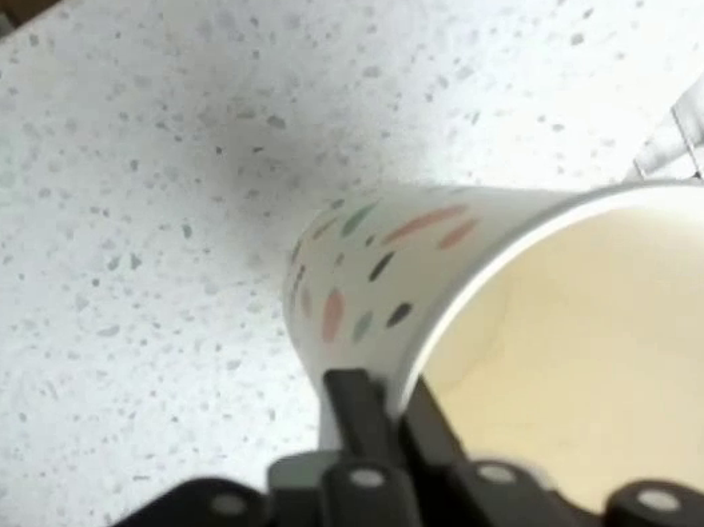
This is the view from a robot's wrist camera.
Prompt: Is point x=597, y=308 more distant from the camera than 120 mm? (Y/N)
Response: Y

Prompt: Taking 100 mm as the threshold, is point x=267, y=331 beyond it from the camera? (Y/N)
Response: Y

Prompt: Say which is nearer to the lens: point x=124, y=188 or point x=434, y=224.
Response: Looks like point x=434, y=224.

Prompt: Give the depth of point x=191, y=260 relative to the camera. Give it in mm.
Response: That's 273 mm.

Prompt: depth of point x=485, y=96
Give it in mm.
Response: Roughly 279 mm.

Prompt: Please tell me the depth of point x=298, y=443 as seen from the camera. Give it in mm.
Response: I'd say 293 mm.

